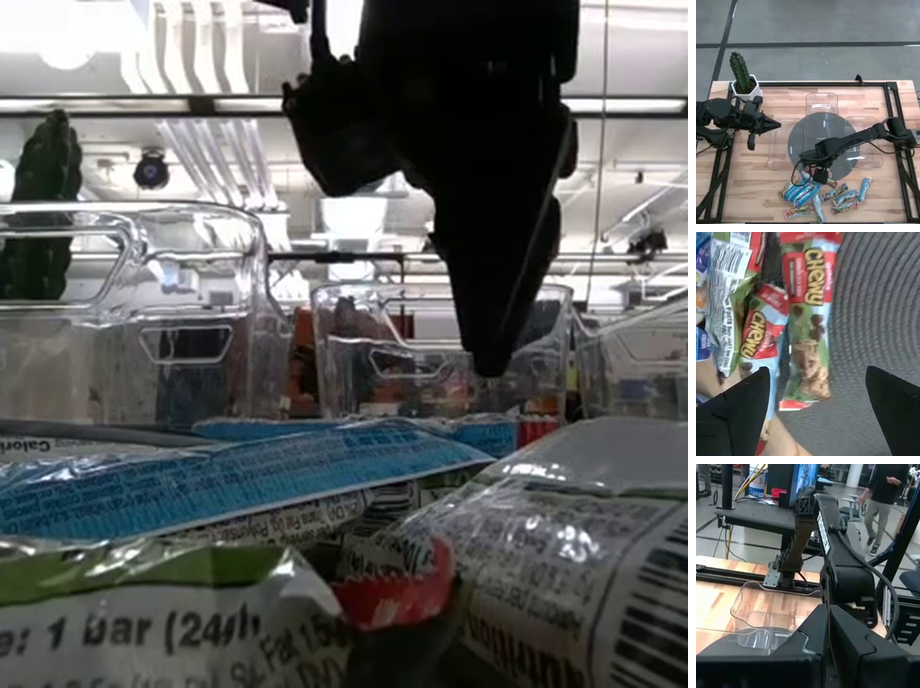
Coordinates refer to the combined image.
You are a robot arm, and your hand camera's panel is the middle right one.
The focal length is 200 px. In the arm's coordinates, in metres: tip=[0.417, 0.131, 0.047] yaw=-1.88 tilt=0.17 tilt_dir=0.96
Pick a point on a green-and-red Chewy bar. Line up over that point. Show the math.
Green-and-red Chewy bar: at (806, 350)
Where the gripper would land: (827, 355)
Error right in the picture ≈ -0.014 m
Error up in the picture ≈ 0.004 m
Picture right, in the arm's axes = (cos(yaw), sin(yaw)) = (cos(-1.88), sin(-1.88)) = (-0.304, -0.953)
Picture up, in the arm's axes = (-sin(yaw), cos(yaw)) = (0.953, -0.304)
Move = error right * picture right + error up * picture up = -0.014 * (-0.304, -0.953) + 0.004 * (0.953, -0.304) = (0.008, 0.012) m
Goal = tip + move = (0.417, 0.131) + (0.008, 0.012) = (0.425, 0.143) m
Distance to move = sqrt(0.008^2 + 0.012^2) = 0.014 m
Lined up before moving (within 0.02 m)? 0.014 < 0.02, so yes
